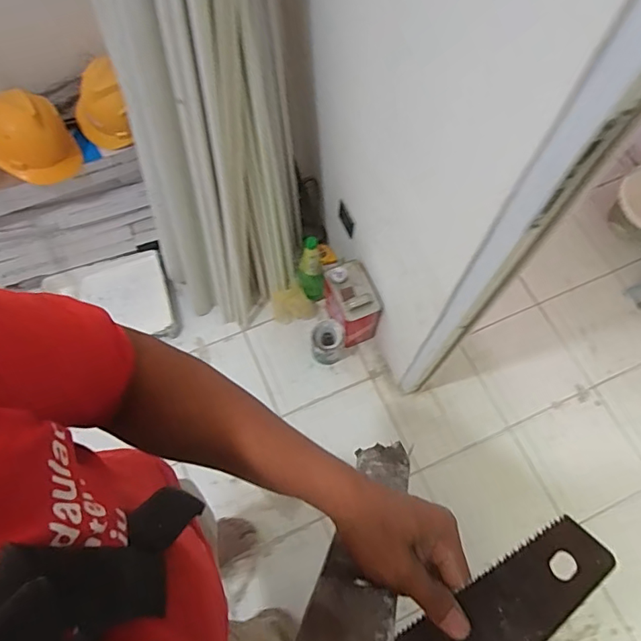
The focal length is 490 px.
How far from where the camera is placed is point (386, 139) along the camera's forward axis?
1.43m

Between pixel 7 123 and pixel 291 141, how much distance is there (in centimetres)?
75.3

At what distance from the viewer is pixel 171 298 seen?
167.5cm

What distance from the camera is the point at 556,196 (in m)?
0.57

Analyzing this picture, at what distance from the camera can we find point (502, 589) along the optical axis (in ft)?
1.08

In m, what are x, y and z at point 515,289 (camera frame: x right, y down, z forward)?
(0.658, -0.103, 1.646)

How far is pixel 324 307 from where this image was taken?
5.443 ft

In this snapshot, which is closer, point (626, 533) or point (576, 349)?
point (626, 533)

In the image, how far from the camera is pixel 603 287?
1682mm

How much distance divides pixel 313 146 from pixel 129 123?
0.55m

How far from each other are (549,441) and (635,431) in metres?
0.27

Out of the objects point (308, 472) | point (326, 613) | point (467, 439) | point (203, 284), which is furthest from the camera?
point (203, 284)

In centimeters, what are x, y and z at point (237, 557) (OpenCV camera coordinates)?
(-22.7, 64.7, 133.0)

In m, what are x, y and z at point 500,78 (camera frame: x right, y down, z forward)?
(0.451, -0.608, 1.221)

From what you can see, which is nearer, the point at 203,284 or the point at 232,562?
the point at 232,562

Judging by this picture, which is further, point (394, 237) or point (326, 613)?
point (394, 237)

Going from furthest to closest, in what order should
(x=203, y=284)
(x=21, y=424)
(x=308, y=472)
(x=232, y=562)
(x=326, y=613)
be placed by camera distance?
(x=203, y=284) → (x=232, y=562) → (x=308, y=472) → (x=326, y=613) → (x=21, y=424)

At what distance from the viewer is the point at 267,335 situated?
5.287 feet

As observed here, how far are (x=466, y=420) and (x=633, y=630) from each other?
0.66 meters

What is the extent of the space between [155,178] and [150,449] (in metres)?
1.38

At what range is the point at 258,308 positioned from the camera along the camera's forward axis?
5.289 feet

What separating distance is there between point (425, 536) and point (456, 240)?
1.18 metres

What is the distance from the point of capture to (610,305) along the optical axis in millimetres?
1653
